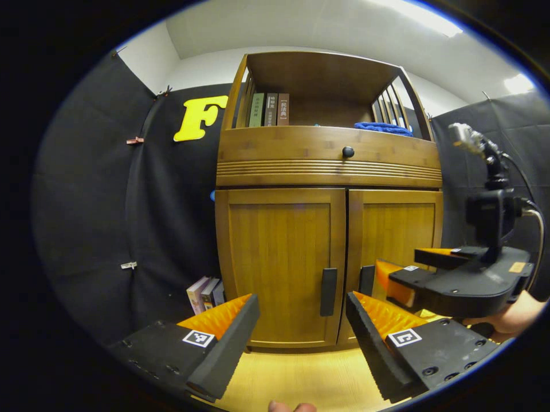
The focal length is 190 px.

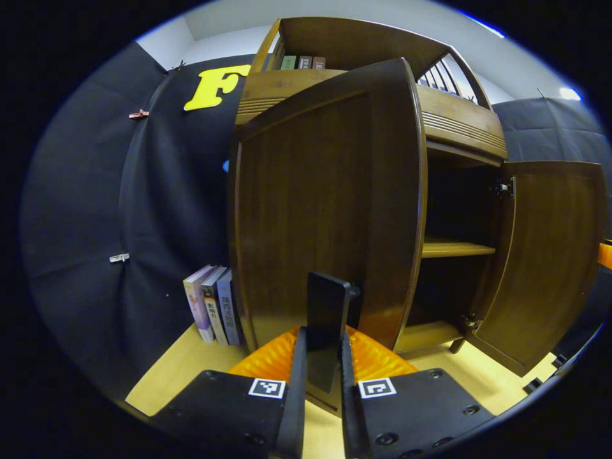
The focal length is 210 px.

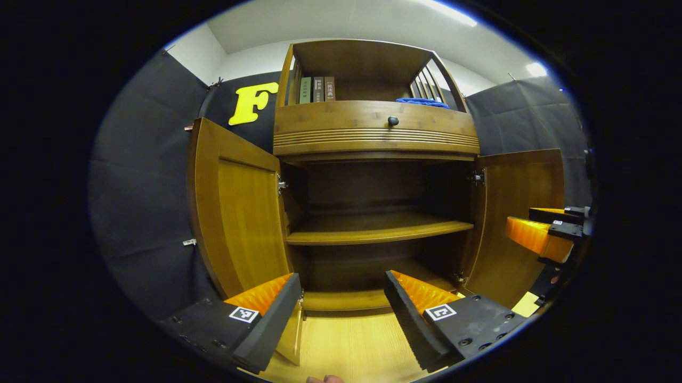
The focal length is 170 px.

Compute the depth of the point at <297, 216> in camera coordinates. about 53.8 centimetres
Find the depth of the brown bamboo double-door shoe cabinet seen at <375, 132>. about 36.7 centimetres
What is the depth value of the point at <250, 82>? about 74.9 centimetres
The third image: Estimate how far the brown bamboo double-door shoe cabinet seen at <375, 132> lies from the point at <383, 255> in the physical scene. about 64.1 centimetres
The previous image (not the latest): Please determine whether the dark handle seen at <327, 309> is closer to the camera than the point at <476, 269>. yes
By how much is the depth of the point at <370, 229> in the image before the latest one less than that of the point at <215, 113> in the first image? 70.2 centimetres
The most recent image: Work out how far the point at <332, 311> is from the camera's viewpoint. about 47.0 centimetres
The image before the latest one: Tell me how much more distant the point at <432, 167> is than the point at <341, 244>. about 34.6 centimetres
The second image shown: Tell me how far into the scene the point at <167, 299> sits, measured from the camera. about 78.3 centimetres
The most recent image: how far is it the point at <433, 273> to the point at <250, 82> about 154.5 centimetres
